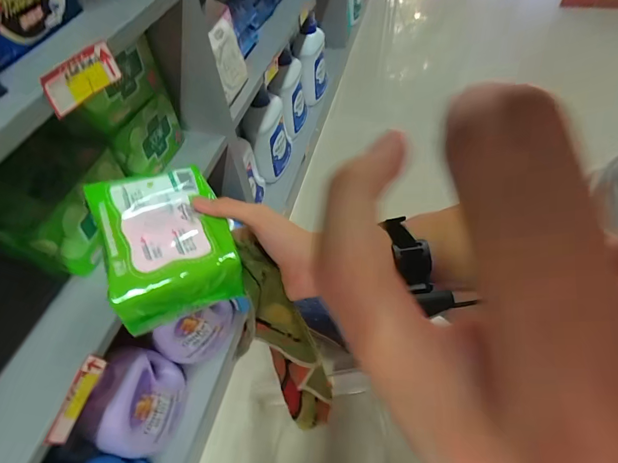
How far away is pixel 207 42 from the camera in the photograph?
1.744 ft

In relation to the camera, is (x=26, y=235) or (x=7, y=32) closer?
(x=7, y=32)

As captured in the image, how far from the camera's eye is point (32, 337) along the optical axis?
1.747 feet

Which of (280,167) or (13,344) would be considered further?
(280,167)

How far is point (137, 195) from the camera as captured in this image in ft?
1.06

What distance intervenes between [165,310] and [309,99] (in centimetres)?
121.7

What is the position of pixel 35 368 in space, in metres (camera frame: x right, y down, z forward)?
(-0.413, 0.207, 0.525)

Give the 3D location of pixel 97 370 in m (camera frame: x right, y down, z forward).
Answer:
(-0.250, 0.164, 0.411)

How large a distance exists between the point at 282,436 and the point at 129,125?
28.62 inches

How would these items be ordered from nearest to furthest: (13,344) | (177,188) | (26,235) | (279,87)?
(177,188) → (26,235) → (13,344) → (279,87)

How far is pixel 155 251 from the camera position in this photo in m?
0.29

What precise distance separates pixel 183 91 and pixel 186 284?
0.41m

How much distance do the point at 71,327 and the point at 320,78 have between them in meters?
1.14

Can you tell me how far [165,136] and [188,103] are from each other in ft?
0.25

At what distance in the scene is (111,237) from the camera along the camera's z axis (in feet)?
0.95

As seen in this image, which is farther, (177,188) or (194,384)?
(194,384)

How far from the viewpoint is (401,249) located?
0.34 m

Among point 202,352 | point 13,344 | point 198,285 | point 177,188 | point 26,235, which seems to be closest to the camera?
point 198,285

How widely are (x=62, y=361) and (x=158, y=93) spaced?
0.45m

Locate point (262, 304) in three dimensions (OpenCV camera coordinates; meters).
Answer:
(-0.049, 0.075, 0.360)

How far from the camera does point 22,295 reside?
569 mm

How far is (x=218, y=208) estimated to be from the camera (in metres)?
0.34

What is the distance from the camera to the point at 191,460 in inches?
29.65
